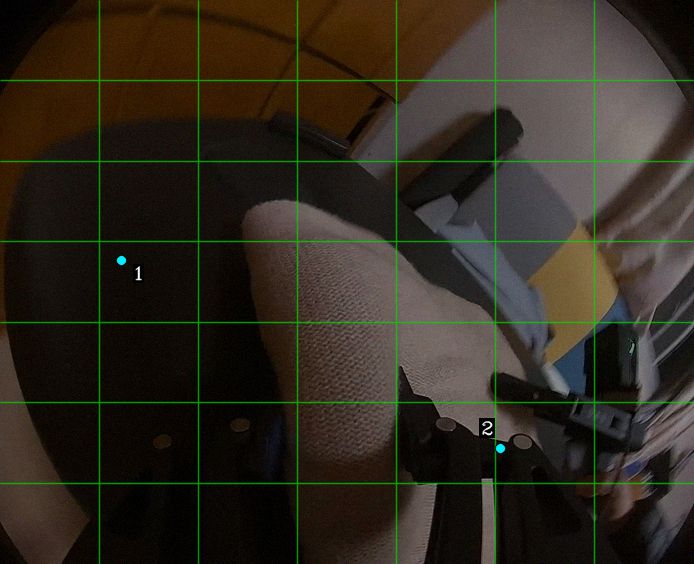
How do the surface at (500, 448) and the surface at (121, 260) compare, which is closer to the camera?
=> The surface at (500, 448).
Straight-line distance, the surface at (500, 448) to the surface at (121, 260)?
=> 225 millimetres.
